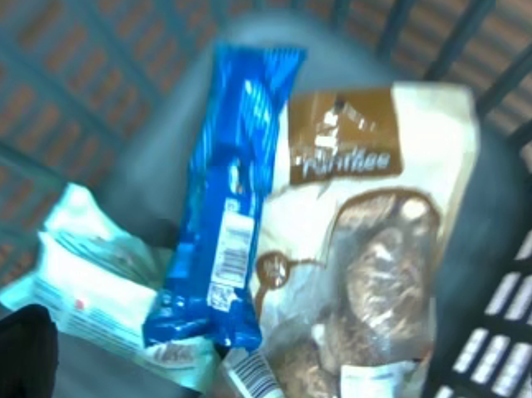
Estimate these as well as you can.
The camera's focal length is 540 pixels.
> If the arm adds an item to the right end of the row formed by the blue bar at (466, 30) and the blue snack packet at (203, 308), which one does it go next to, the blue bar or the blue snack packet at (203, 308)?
the blue bar
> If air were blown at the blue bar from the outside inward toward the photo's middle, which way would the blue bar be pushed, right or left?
left
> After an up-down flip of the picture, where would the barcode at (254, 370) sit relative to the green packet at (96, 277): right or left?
right
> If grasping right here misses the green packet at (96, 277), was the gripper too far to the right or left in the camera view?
right
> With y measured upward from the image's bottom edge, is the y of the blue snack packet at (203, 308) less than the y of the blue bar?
yes
